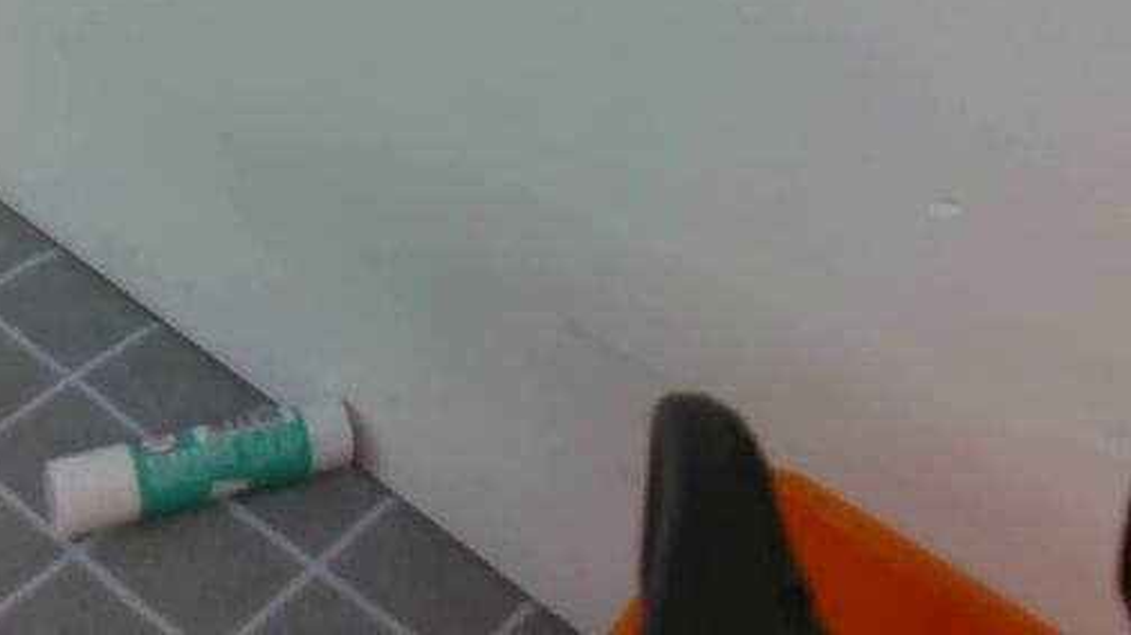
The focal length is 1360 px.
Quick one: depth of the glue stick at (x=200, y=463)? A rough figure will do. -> The glue stick at (x=200, y=463) sits 0.36 meters from the camera.
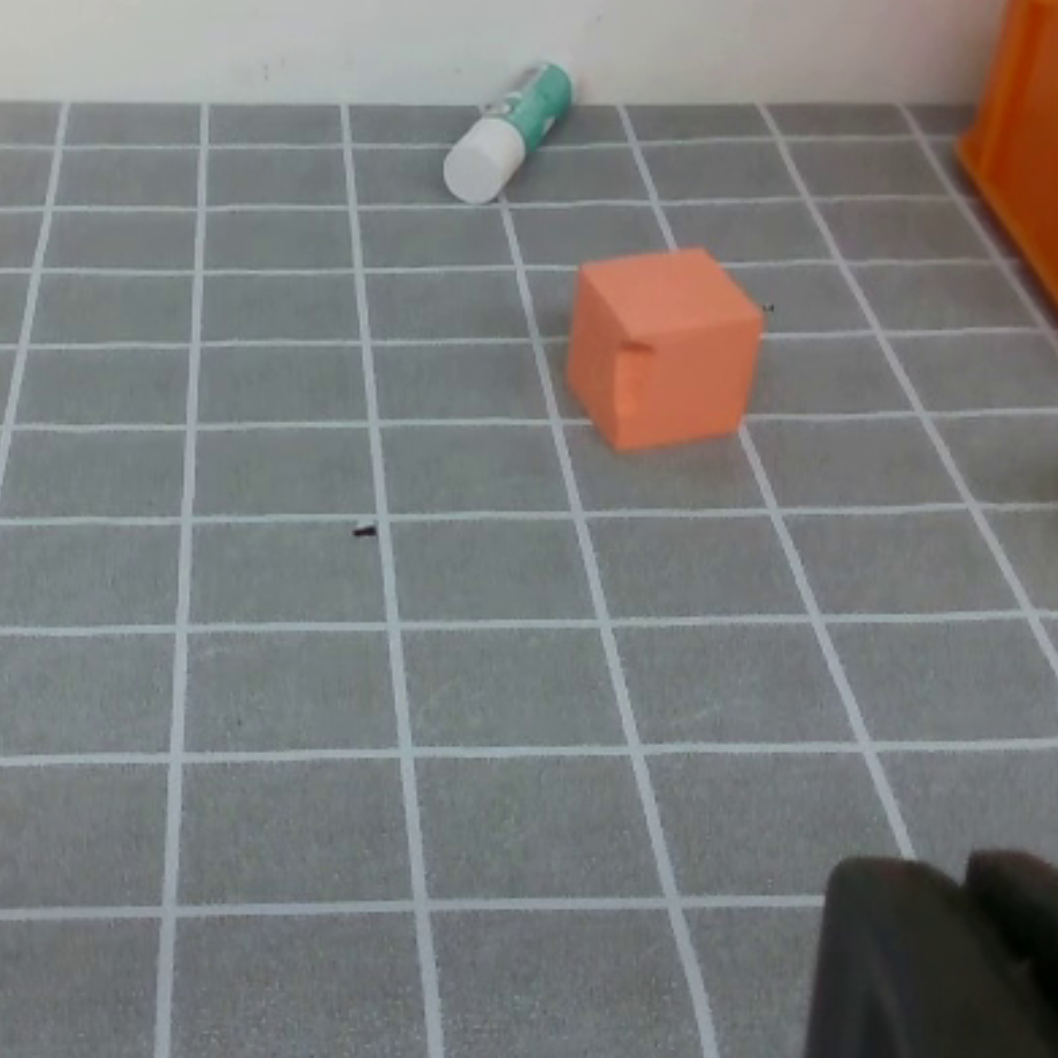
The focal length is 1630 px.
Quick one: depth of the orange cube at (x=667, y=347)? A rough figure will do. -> The orange cube at (x=667, y=347) sits 0.41 meters from the camera.
